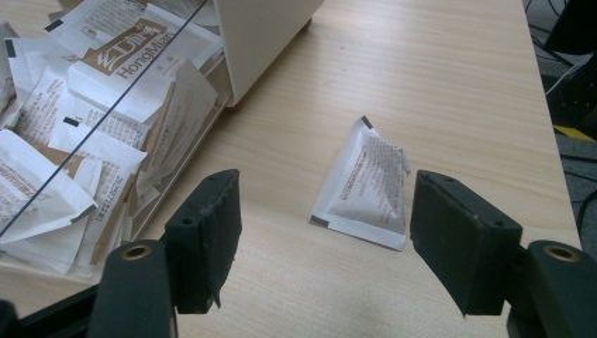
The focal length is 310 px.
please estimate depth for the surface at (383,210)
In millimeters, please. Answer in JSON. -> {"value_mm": 154}
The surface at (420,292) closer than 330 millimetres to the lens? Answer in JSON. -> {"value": true}
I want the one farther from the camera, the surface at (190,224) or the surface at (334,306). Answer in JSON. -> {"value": "surface at (334,306)"}
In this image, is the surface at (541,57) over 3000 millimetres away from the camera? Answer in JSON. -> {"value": false}
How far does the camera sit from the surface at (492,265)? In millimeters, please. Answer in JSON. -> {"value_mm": 67}
